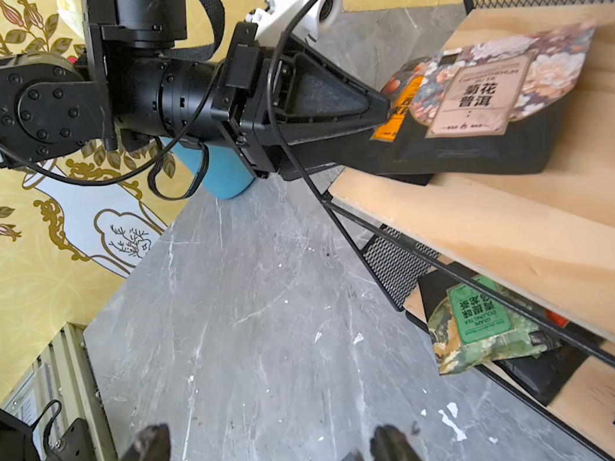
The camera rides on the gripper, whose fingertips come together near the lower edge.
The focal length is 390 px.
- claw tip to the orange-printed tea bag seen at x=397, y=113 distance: 7.1 in
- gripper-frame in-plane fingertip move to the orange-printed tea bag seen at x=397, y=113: right 2.9 in; up 1.6 in
